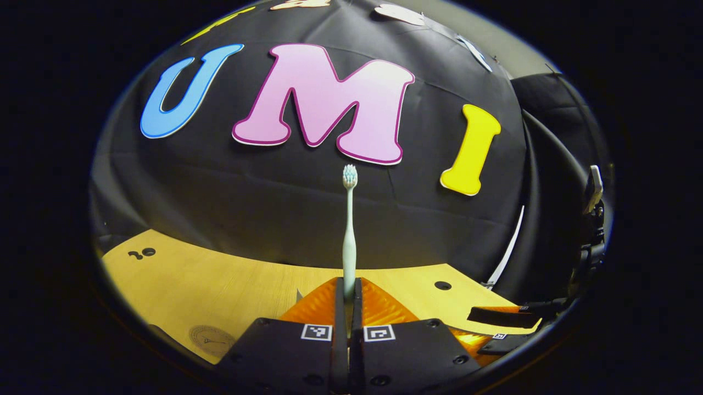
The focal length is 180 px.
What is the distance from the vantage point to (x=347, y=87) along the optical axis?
30.1 cm

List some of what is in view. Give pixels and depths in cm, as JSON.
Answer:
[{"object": "toothbrush", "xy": [349, 230], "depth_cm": 12.8}]

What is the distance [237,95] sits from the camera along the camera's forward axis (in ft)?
0.79

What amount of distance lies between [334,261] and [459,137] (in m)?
0.52

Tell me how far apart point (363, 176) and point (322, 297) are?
30.9 cm

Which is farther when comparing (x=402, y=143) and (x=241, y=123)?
(x=402, y=143)

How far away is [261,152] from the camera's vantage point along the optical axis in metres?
0.31

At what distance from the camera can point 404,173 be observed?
393mm

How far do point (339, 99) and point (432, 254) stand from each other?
1.832 feet

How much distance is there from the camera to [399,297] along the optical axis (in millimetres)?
371

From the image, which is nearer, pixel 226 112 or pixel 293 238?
pixel 226 112

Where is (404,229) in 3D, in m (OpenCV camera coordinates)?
(0.141, 0.081, 0.445)

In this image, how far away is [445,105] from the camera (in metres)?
0.36

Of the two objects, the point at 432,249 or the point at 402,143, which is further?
the point at 432,249

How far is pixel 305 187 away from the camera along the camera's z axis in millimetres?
359

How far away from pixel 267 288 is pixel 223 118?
425mm

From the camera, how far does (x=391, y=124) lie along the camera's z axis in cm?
34.9

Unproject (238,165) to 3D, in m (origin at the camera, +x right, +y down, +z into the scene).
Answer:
(-0.233, -0.088, 0.305)
